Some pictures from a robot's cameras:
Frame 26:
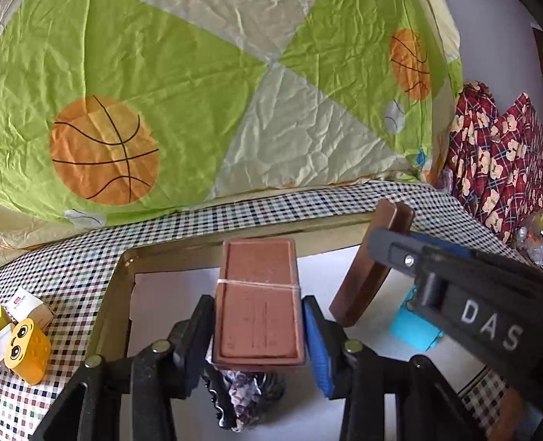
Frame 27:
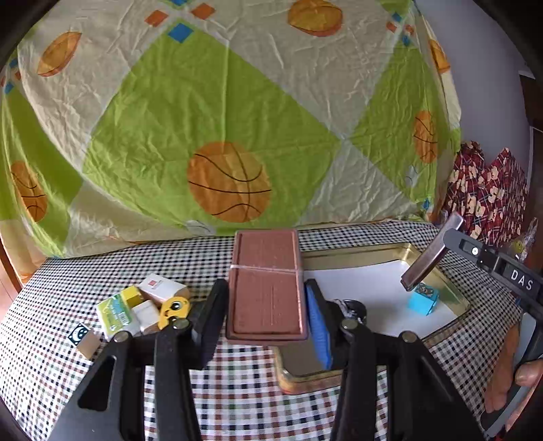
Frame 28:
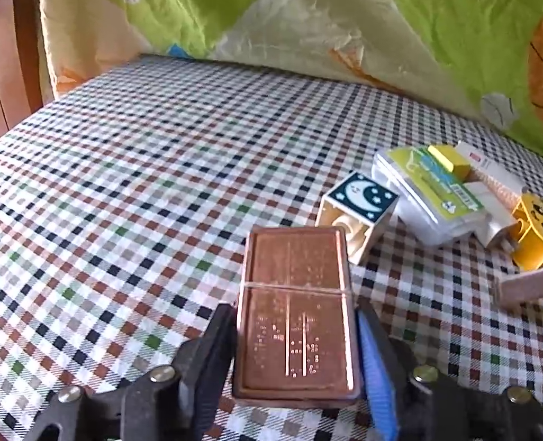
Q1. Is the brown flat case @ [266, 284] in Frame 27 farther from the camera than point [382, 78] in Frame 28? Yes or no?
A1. No.

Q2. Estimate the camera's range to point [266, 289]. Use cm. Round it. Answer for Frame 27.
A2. 11 centimetres.

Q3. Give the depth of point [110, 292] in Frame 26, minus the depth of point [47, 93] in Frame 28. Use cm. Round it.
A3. -30 centimetres.

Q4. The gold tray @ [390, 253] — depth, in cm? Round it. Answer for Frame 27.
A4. 34 centimetres.

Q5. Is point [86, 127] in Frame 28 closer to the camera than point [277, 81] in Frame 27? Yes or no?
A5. Yes.

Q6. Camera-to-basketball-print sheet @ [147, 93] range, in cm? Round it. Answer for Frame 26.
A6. 23 centimetres.

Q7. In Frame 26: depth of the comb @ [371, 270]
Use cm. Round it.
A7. 13 centimetres.

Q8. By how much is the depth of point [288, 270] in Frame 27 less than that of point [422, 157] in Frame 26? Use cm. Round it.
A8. 32 centimetres.

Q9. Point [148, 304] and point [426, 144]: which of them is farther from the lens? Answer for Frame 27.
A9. Point [426, 144].

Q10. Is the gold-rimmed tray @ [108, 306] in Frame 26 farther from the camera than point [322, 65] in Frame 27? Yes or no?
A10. No.

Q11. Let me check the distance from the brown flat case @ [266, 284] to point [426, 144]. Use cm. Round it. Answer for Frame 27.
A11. 62 centimetres.

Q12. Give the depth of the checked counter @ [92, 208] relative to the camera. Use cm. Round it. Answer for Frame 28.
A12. 18 centimetres.

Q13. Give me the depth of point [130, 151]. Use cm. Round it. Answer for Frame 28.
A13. 23 centimetres.

